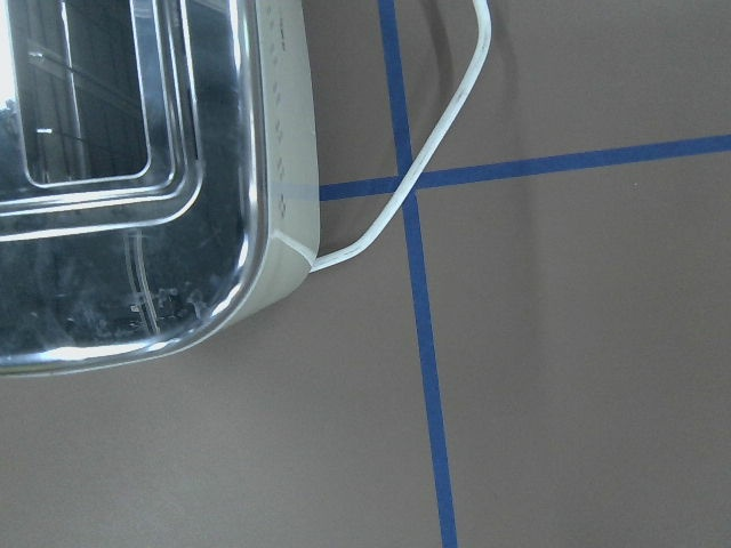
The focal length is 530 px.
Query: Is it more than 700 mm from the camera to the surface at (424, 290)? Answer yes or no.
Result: No
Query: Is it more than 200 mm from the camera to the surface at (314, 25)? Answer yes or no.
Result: Yes
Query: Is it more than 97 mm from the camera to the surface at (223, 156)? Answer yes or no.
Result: Yes
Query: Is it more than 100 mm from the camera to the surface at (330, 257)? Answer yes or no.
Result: Yes
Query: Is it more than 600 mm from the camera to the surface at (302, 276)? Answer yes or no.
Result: No
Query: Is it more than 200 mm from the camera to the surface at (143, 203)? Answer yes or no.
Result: No
